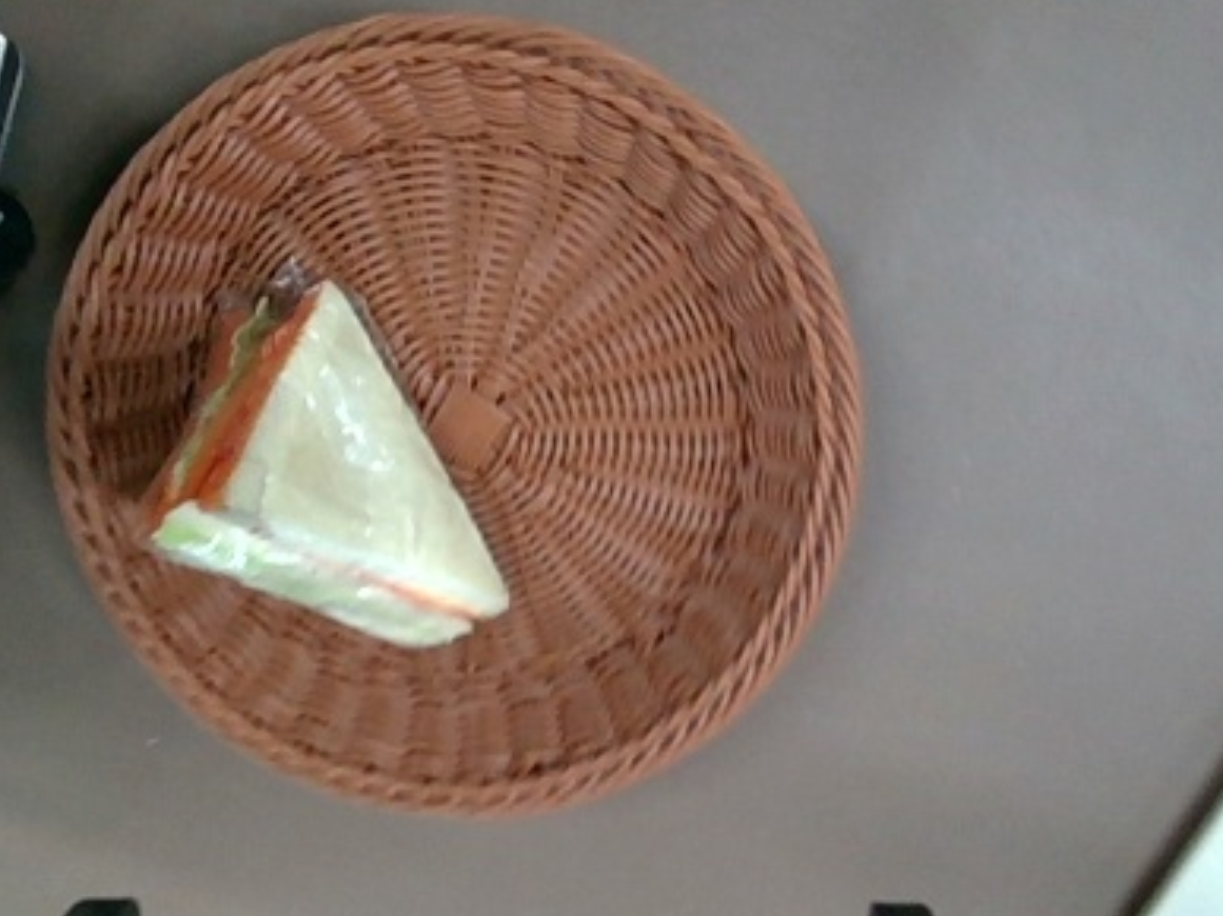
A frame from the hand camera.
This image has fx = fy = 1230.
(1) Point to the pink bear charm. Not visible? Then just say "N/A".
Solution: N/A
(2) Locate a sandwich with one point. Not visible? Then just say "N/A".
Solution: [330, 484]
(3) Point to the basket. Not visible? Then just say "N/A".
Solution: [662, 386]
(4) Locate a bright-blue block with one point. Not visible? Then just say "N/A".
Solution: N/A
